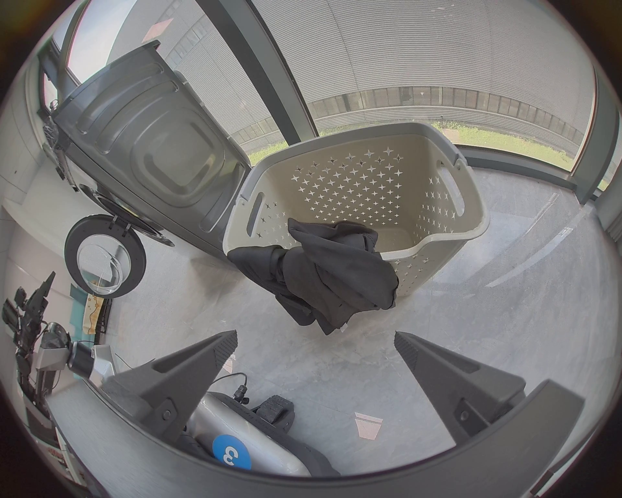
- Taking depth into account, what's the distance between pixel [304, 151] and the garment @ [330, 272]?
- About 287 millimeters.
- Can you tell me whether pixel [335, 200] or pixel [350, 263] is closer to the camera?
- Pixel [350, 263].
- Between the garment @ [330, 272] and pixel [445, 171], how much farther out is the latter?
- About 31 millimeters.
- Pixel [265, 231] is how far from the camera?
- About 375 millimeters.
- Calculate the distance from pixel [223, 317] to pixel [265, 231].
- About 512 millimeters.
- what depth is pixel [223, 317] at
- About 645 millimeters.
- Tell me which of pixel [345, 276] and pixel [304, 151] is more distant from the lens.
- Pixel [304, 151].
